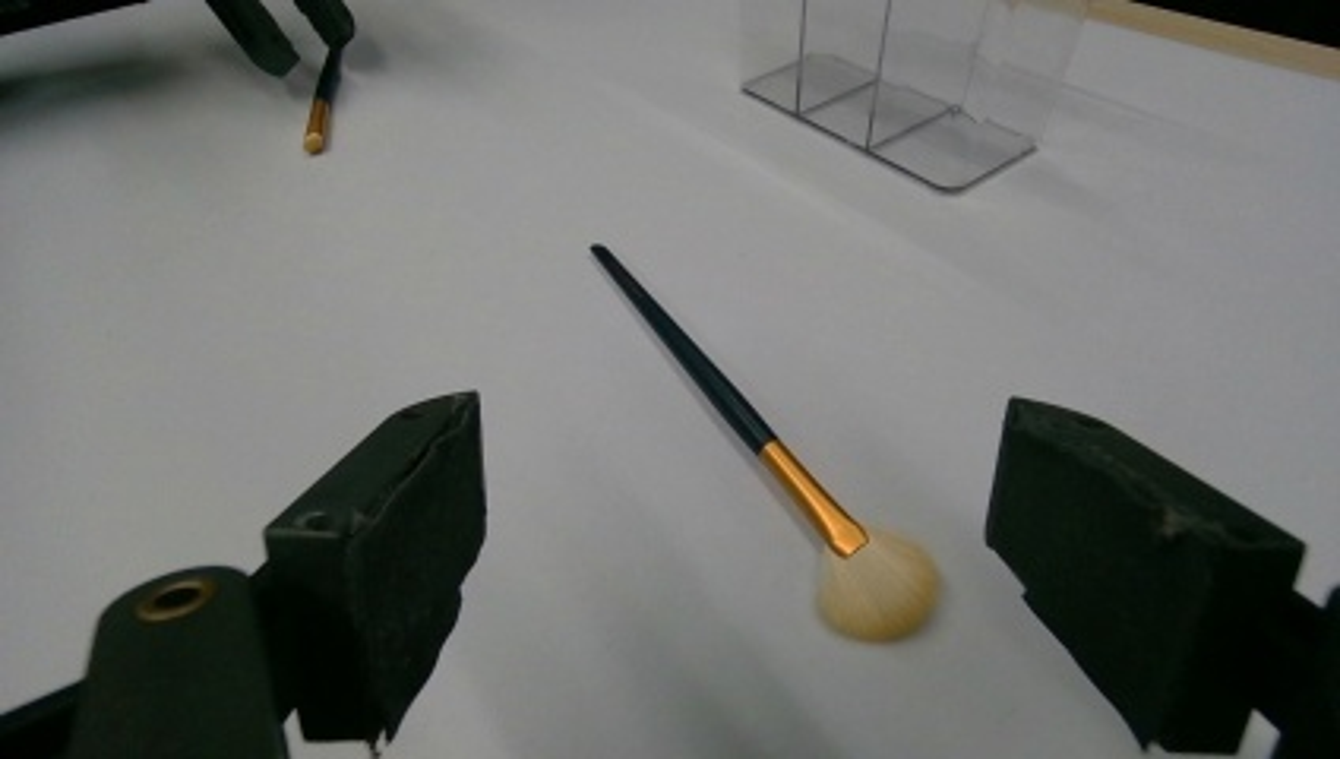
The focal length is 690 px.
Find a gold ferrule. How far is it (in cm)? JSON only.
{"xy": [839, 529], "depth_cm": 16.5}
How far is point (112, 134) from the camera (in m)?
0.350
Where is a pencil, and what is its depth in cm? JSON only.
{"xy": [323, 102], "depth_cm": 34.2}
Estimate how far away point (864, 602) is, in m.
0.154
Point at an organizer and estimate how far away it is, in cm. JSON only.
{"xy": [924, 77], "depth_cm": 25.2}
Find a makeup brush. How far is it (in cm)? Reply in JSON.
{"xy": [877, 577], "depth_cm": 15.7}
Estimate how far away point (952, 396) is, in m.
0.194
